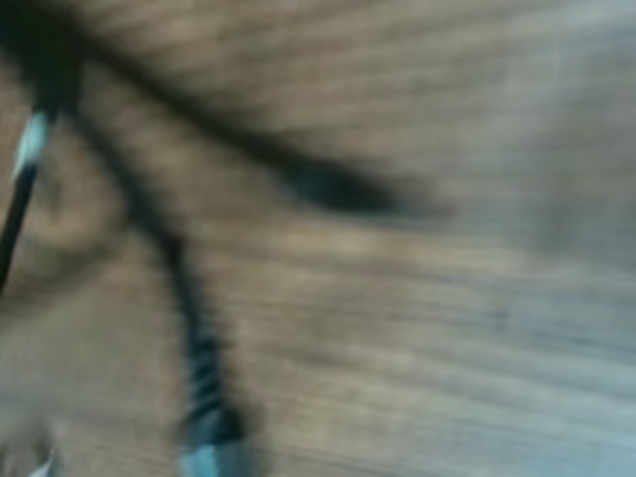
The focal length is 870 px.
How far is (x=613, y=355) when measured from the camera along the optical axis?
218 mm

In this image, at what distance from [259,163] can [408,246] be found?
5.1cm

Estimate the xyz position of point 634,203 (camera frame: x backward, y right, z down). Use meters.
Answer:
(-0.207, 0.075, -0.008)

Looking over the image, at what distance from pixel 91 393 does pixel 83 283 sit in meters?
0.042

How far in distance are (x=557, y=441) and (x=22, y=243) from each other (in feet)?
0.641

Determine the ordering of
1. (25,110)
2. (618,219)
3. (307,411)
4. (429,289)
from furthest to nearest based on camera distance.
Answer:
(25,110)
(307,411)
(429,289)
(618,219)

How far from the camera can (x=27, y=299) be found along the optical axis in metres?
0.316

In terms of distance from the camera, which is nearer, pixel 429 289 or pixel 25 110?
pixel 429 289

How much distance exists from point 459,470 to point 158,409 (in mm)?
108

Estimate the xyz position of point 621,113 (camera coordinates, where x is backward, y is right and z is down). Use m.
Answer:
(-0.203, 0.070, -0.029)

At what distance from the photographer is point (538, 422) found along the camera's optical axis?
0.232m

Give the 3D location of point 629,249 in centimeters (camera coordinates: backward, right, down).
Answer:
(-21.0, 7.5, 0.3)

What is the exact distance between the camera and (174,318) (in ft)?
0.933

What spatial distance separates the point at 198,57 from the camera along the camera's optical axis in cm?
25.5

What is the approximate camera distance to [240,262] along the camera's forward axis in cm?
26.5

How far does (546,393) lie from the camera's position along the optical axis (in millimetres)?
229

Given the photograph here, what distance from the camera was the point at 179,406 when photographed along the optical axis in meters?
0.293

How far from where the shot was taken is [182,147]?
26.6 centimetres

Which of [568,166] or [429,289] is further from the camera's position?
[429,289]

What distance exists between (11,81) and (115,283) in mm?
79

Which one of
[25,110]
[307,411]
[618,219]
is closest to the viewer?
[618,219]

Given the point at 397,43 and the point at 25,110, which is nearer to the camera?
the point at 397,43
